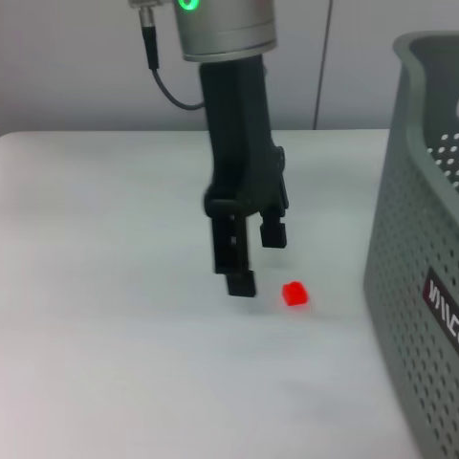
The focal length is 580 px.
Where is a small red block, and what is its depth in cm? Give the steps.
Position in the image: (294, 292)
Edge pixels: (292, 282), (297, 305)
Size in pixels = √((297 − 292)² + (305 − 282)²) = 24 px
Real size ≈ 1.9 cm
Distance = focal length × real size / size in pixels = 580 × 1.9 / 24 = 45.9 cm
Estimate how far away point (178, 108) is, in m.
0.698
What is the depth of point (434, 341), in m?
0.311
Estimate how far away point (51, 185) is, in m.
0.571
